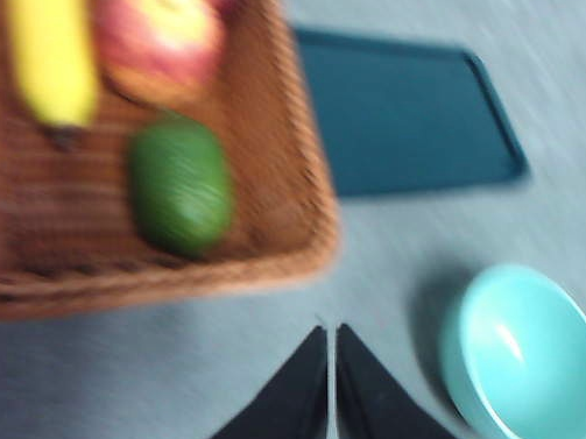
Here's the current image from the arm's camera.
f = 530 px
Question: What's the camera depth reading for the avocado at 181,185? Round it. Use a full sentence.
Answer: Looking through the camera, the avocado at 181,185 is about 28 cm away.

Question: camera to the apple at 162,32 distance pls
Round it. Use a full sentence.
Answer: Seen from the camera, the apple at 162,32 lies at a depth of 30 cm.

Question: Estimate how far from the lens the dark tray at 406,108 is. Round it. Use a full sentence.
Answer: The distance between the camera and the dark tray at 406,108 comes out to 47 cm.

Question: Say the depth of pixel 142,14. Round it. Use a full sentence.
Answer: Relative to the camera, pixel 142,14 sits at a depth of 30 cm.

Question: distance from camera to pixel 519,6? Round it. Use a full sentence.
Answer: Looking through the camera, pixel 519,6 is about 63 cm away.

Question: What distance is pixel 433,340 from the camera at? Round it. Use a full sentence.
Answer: Pixel 433,340 sits 37 cm from the camera.

